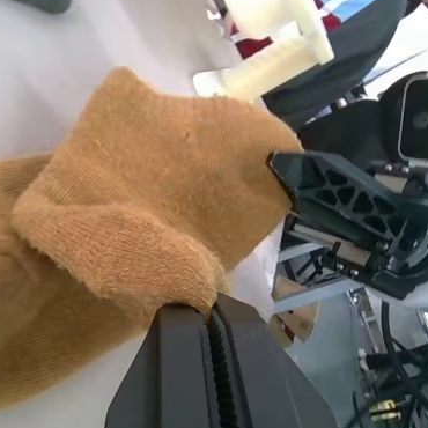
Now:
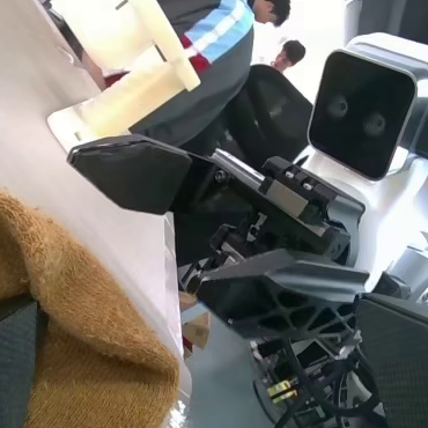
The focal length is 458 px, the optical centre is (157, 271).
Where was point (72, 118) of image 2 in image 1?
[213, 80]
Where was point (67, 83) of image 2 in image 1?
[214, 51]
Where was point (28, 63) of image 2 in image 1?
[185, 31]
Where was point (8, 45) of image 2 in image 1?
[171, 15]
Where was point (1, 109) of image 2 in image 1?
[159, 63]
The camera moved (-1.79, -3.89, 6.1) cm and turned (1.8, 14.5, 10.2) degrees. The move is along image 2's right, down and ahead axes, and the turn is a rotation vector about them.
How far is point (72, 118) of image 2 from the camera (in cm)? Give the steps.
In image 1: (213, 80)
Lens distortion: small
With the camera's turn undone = (213, 80) rotated by (-1.8, -14.5, -10.2) degrees = (64, 98)
Disparity in y = 98 − 118 = -20 px
Pixels from centre = 98 − 271 = -173 px
Depth = (focal length × move down − pixels from centre × move ahead) ÷ disparity = (458 × (-3.89) − (-173) × 6.1) ÷ (-20) = (-1781.62 − (-1055.3)) ÷ (-20) = -726.32 ÷ (-20) = 36.3 cm
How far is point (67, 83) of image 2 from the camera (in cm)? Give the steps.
In image 1: (214, 51)
Lens distortion: small
With the camera's turn undone = (214, 51) rotated by (-1.8, -14.5, -10.2) degrees = (59, 70)
Disparity in y = 70 − 83 = -13 px
Pixels from centre = 70 − 271 = -201 px
Depth = (focal length × move down − pixels from centre × move ahead) ÷ disparity = (458 × (-3.89) − (-201) × 6.1) ÷ (-13) = (-1781.62 − (-1226.1)) ÷ (-13) = -555.52 ÷ (-13) = 42.7 cm
